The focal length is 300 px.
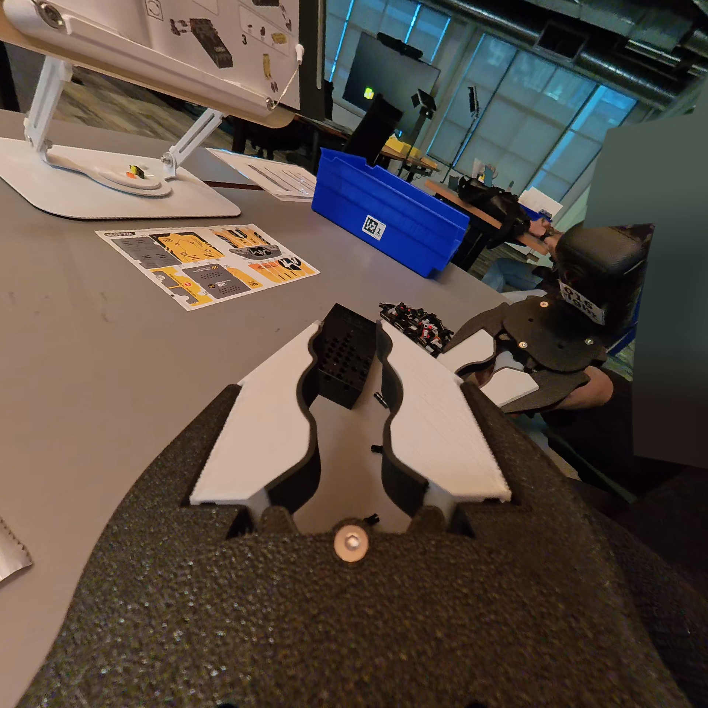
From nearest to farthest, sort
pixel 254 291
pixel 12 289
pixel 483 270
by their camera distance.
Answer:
1. pixel 12 289
2. pixel 254 291
3. pixel 483 270

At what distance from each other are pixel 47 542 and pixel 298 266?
332 mm

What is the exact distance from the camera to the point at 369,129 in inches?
78.41

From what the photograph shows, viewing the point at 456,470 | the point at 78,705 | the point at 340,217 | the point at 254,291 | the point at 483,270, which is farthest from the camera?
the point at 483,270

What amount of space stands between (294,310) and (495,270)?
2064 millimetres

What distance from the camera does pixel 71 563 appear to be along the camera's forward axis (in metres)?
0.120

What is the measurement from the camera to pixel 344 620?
0.142ft

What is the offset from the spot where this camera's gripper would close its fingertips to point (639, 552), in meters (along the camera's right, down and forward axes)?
(0.192, 0.148, 0.047)

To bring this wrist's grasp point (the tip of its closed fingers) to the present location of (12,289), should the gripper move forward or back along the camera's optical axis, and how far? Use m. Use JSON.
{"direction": "forward", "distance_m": 0.045}

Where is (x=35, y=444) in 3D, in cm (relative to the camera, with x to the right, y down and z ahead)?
(-15.3, 4.3, 14.2)

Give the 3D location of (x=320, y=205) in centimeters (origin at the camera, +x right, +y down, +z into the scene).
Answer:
(-6.5, -28.4, 57.1)

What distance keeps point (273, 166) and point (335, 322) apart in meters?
0.623

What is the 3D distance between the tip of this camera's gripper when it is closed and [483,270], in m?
4.088

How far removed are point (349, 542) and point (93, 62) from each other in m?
0.356

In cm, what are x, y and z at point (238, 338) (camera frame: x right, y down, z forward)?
(-9.7, -1.3, 24.9)

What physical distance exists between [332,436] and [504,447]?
0.155 metres

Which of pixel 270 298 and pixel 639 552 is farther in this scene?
pixel 270 298

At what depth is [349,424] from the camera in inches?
9.06

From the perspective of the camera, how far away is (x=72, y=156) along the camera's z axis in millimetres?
347

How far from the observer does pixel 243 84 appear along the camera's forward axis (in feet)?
1.024

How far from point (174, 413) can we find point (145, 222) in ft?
0.823

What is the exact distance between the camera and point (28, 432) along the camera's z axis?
0.145m

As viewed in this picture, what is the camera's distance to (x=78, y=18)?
0.197 metres

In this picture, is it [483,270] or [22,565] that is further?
[483,270]

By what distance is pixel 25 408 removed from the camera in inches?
5.96

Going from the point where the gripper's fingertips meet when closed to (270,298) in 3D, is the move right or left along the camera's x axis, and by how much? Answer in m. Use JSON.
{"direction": "left", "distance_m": 0.087}

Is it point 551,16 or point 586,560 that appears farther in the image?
point 551,16
